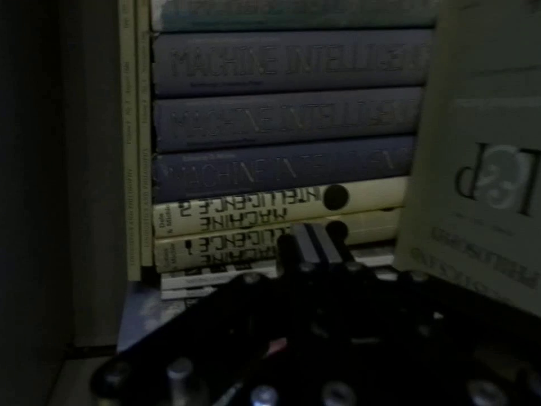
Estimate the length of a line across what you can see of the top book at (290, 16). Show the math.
Actual size ~ 21.2 cm
Endpoints: (152, 16), (435, 16)
Size in the image = 435 - 152 = 283 px
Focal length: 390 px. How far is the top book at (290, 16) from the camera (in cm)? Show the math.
Depth = focal length * actual size / size in the image = 390 * 21.2 / 283 = 29.2 cm
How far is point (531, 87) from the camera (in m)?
0.21
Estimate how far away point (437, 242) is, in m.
0.28
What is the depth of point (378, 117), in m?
0.31
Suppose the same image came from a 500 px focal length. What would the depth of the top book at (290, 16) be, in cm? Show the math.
Depth = focal length * actual size / size in the image = 500 * 21.2 / 283 = 37.5 cm
